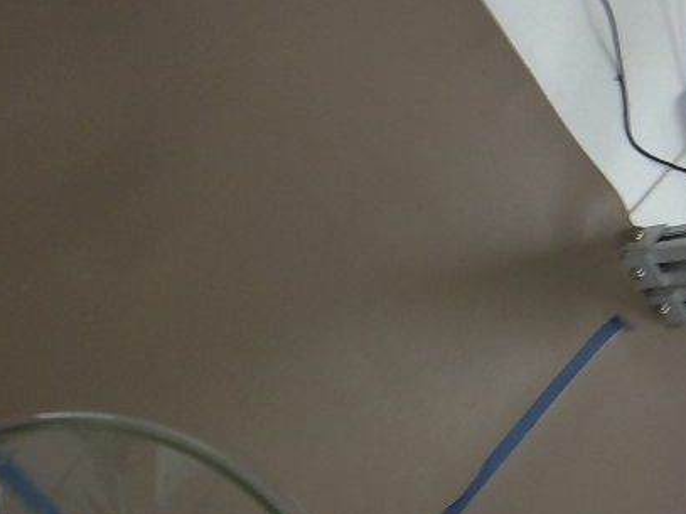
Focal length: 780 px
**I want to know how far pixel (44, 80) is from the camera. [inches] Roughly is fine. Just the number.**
15

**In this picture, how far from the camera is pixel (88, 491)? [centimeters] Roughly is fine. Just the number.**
23

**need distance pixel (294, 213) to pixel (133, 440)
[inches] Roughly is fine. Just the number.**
8

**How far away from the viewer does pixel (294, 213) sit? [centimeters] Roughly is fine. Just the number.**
43

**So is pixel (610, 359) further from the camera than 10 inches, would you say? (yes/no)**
Yes

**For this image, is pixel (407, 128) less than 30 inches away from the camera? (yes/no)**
Yes

